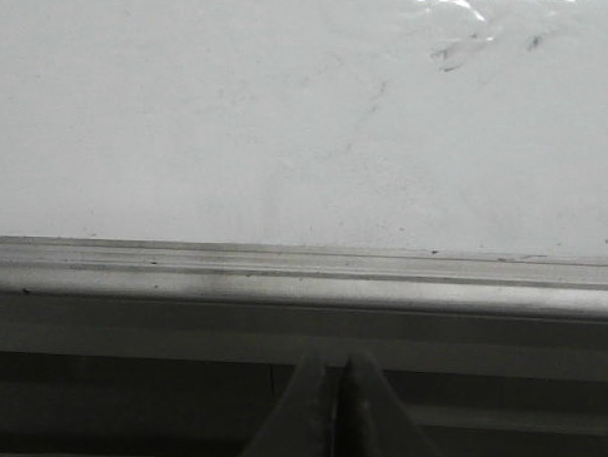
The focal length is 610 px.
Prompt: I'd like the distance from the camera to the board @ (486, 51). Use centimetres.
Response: 21.0

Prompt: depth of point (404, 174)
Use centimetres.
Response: 20.9

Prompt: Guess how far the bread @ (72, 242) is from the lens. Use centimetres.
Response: Not visible.

